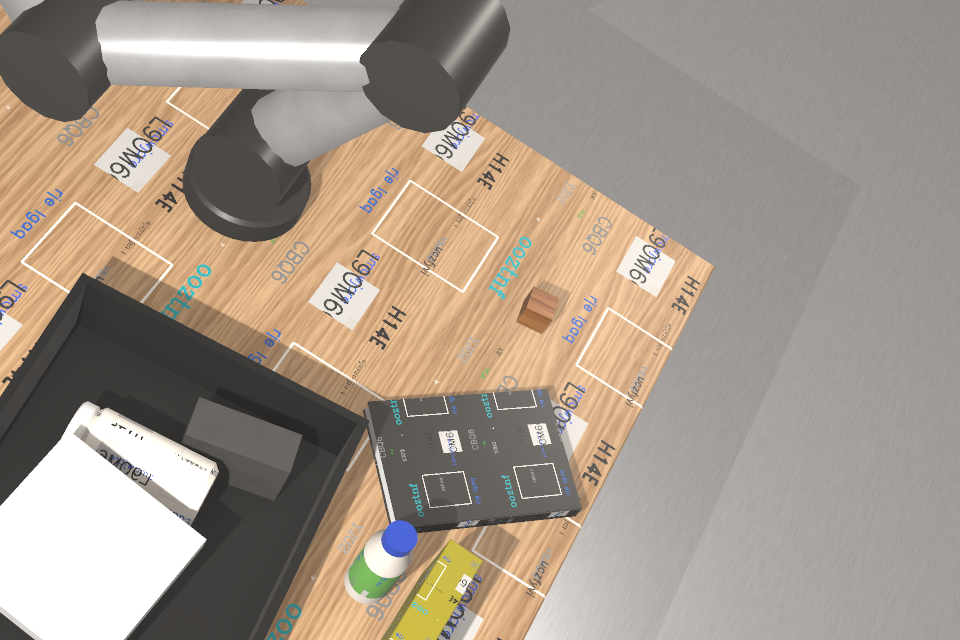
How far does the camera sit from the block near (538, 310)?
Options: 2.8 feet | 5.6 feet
5.6 feet
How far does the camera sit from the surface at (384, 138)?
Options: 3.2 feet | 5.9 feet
5.9 feet
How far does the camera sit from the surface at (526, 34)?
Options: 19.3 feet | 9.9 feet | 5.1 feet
9.9 feet
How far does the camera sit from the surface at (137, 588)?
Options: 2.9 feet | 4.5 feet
4.5 feet
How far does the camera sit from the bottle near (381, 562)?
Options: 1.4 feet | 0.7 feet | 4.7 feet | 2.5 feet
4.7 feet
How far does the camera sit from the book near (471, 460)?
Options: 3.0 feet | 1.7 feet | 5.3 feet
5.3 feet
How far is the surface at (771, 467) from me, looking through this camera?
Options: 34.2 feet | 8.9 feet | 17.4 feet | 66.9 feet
8.9 feet
